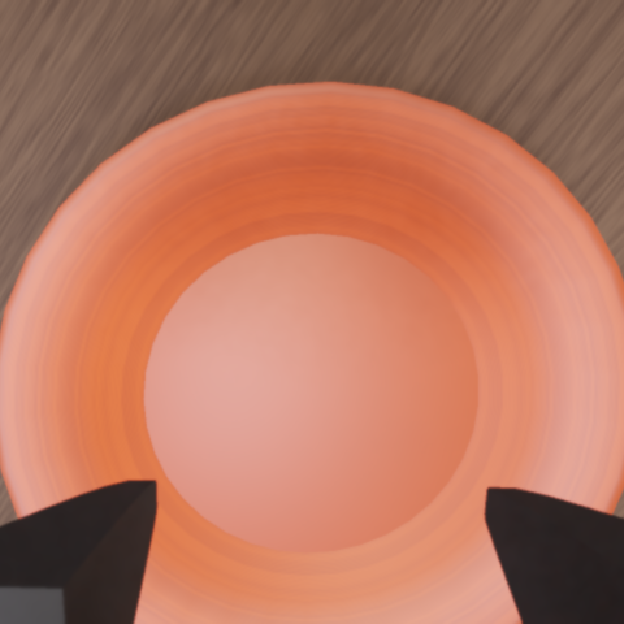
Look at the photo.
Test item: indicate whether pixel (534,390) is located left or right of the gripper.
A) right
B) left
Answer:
A
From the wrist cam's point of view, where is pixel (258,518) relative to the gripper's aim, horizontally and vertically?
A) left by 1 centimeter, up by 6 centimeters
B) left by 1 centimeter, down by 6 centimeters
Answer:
B
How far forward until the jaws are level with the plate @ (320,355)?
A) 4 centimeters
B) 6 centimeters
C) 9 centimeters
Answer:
C
